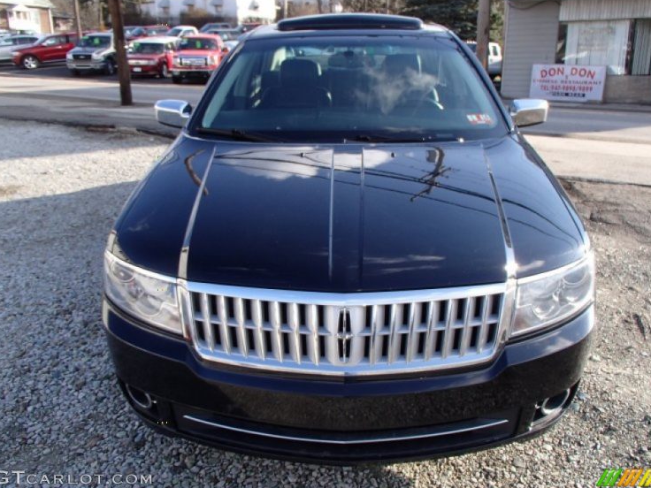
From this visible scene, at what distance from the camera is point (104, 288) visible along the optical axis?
8.23 ft

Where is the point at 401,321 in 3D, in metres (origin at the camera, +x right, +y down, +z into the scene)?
(0.26, 0.26, 2.07)

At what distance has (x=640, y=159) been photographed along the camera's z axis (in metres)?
8.88

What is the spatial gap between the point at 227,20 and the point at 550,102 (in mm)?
57161

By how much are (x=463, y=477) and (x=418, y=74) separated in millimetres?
2311

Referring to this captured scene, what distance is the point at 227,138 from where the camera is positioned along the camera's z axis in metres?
3.28

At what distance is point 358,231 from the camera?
2295 millimetres

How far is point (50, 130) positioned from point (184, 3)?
249 ft

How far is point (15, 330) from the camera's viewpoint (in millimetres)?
3811

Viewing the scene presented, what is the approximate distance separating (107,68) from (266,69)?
89.0 ft

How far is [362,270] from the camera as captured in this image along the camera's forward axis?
83.6 inches

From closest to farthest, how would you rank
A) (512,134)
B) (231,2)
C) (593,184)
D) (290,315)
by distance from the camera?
1. (290,315)
2. (512,134)
3. (593,184)
4. (231,2)

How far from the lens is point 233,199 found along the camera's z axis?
256 cm

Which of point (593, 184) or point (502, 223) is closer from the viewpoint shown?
point (502, 223)

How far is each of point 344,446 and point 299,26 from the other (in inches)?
116

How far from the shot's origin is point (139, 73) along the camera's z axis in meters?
25.9

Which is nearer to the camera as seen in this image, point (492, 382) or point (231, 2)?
point (492, 382)

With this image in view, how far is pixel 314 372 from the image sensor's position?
6.90ft

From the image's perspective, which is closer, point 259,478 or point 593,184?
point 259,478

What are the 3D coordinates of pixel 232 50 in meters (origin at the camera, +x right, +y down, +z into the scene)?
(-0.61, -1.26, 4.00)

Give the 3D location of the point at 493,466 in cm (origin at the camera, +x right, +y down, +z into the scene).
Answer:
(73, 96, 263)

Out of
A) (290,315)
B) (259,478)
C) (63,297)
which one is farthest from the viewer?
(63,297)

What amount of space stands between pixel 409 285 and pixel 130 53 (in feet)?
87.6
